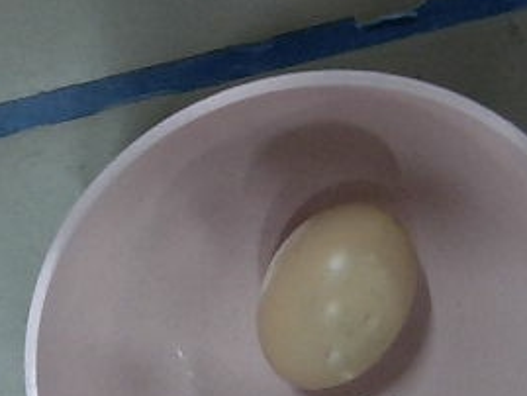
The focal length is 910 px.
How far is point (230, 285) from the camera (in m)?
0.264
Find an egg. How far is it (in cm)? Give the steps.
Pixel: (343, 277)
Edges: (287, 381), (383, 212)
Size in the image = sqrt((383 - 287)^2 + (381 - 212)^2) = 194 px
True size ≈ 5.3 cm
Distance = focal length * true size / size in the image = 910 * 5.3 / 194 = 24.9 cm
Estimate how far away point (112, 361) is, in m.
0.244
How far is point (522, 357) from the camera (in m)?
0.247
